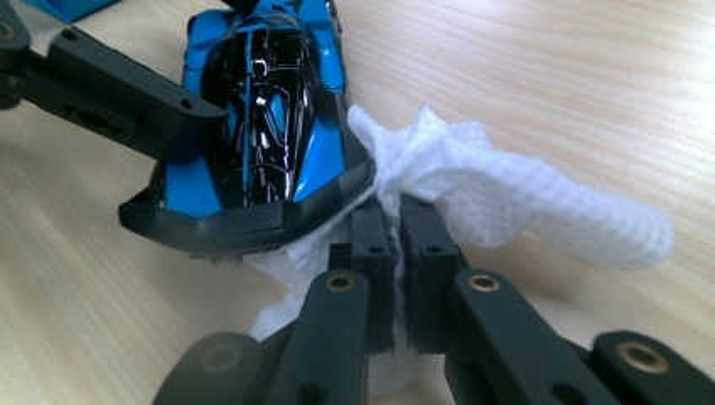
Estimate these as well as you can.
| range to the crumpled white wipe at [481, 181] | 8.5 centimetres |
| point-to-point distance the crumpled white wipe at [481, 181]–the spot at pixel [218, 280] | 8.7 centimetres |
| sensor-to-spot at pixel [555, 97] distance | 15.3 centimetres |
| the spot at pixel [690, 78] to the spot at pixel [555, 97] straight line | 5.7 centimetres |
